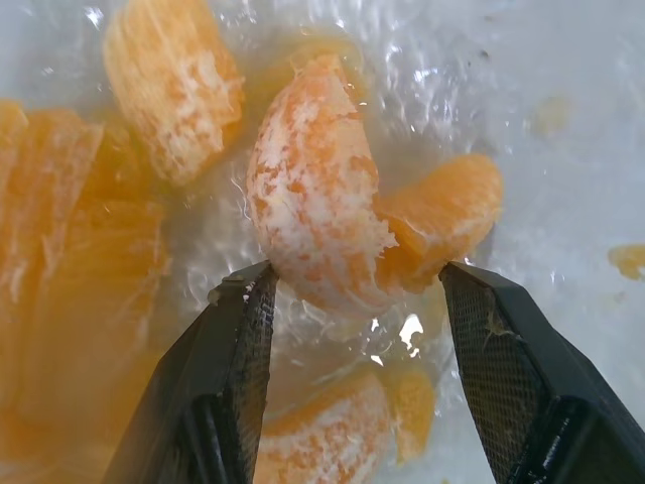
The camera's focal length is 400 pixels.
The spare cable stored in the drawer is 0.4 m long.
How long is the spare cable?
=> 0.4 m long
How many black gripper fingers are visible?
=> Two black gripper fingers are visible.
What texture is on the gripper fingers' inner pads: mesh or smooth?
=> Mesh
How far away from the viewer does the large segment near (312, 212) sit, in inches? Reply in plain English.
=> Depth: 3 inches.
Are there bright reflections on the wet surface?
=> Yes, light glints brightly off the wet surface.
